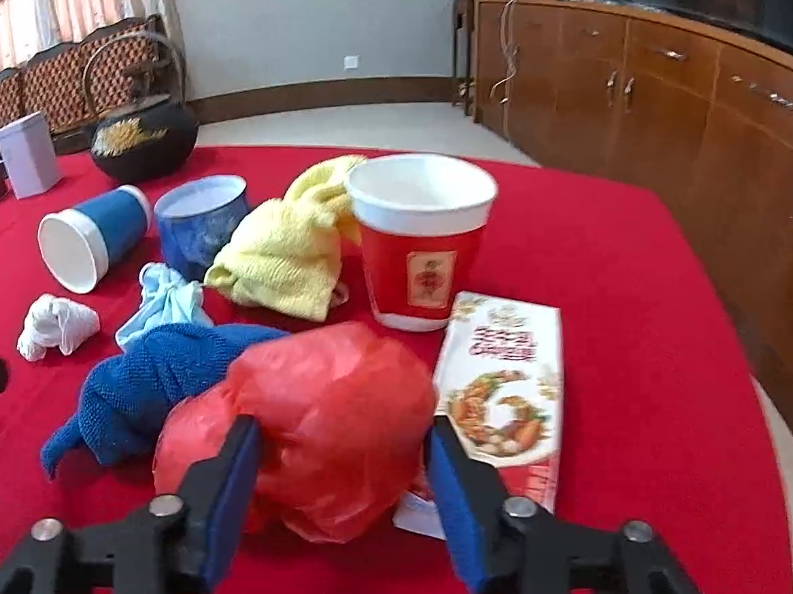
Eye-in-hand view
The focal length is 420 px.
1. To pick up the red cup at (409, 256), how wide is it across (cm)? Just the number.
5.9
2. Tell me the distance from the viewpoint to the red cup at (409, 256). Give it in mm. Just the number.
193
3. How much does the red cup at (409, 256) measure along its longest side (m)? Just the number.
0.096
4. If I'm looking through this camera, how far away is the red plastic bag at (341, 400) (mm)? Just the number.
101
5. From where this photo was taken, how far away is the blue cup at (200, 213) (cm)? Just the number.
25.5
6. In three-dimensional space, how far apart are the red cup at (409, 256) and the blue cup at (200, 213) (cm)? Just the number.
14.3
